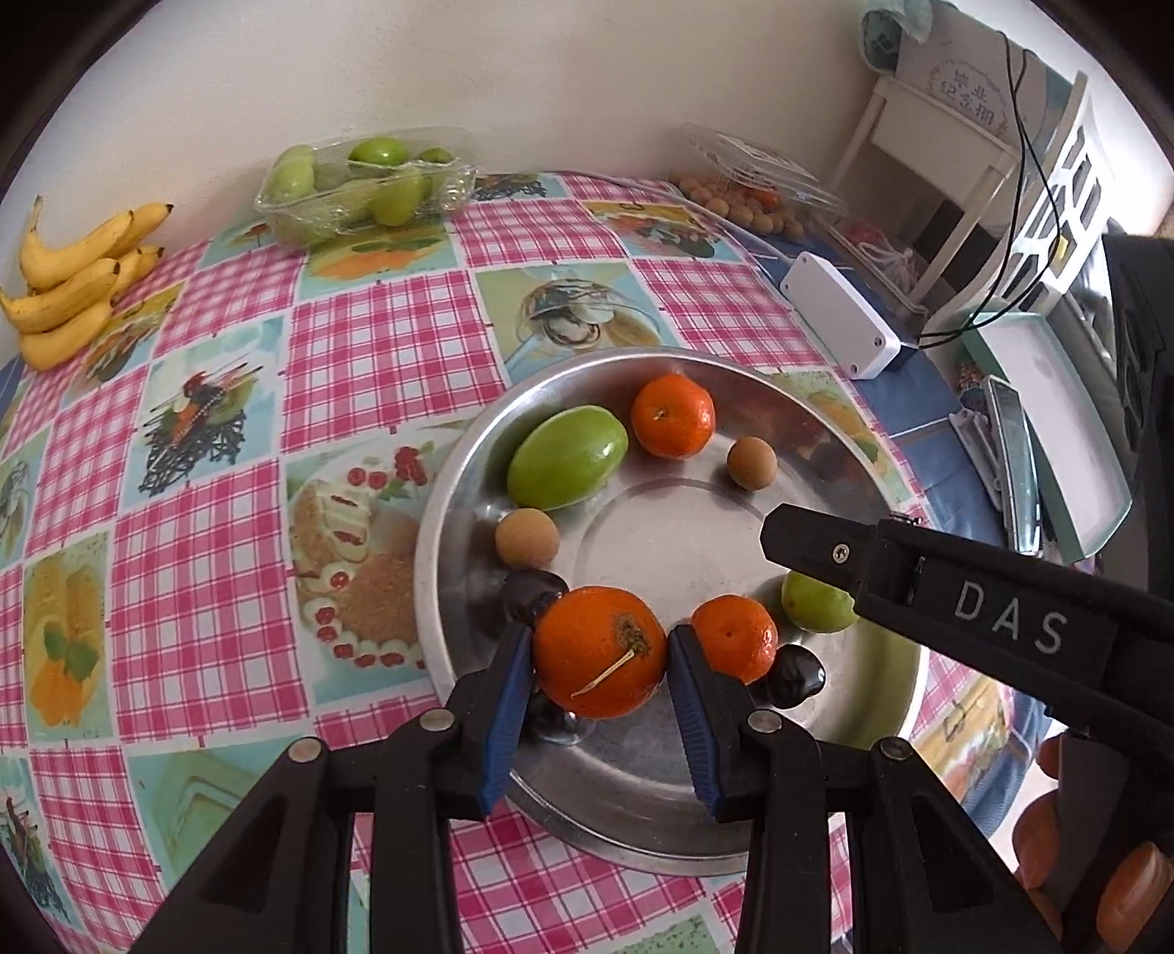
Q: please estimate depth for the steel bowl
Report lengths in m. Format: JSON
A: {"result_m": 0.209}
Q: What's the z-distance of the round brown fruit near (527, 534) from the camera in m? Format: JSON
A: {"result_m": 0.173}
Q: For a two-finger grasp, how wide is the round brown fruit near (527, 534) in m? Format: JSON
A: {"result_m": 0.025}
